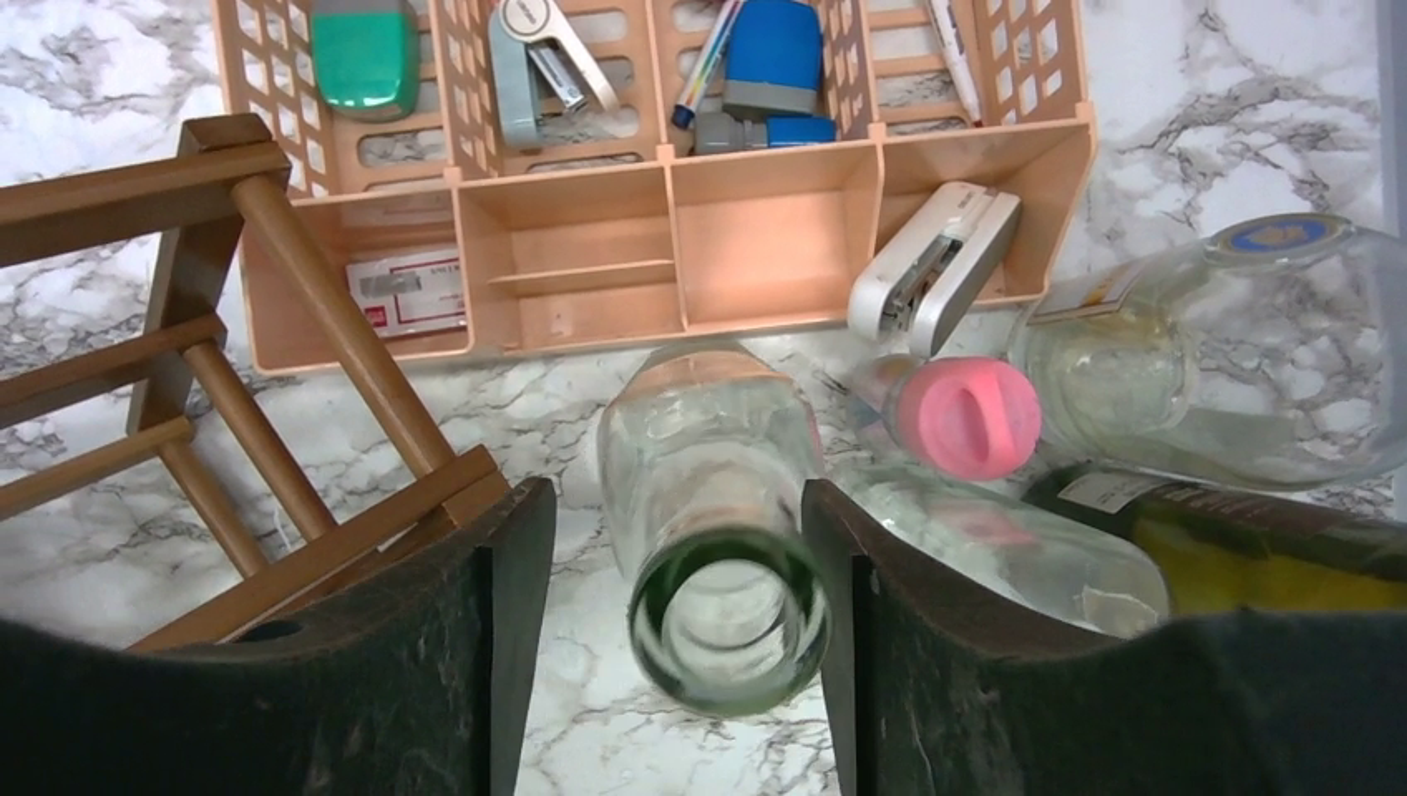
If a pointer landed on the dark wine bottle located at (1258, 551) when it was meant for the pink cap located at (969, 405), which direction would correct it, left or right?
left

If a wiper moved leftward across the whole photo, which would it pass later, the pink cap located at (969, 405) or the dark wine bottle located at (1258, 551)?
the pink cap

